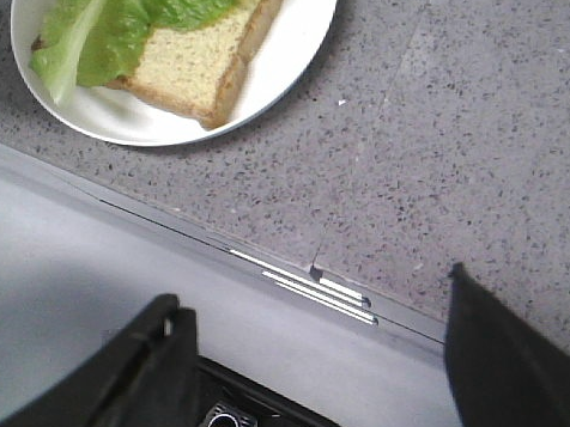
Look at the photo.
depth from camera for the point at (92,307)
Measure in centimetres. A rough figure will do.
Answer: 119 centimetres
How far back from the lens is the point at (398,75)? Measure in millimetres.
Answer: 303 millimetres
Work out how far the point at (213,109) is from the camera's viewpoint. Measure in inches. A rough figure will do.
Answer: 12 inches
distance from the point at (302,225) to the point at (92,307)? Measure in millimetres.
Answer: 988 millimetres
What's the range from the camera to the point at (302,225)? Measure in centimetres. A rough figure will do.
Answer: 29 centimetres
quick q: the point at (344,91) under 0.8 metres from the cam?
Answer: yes
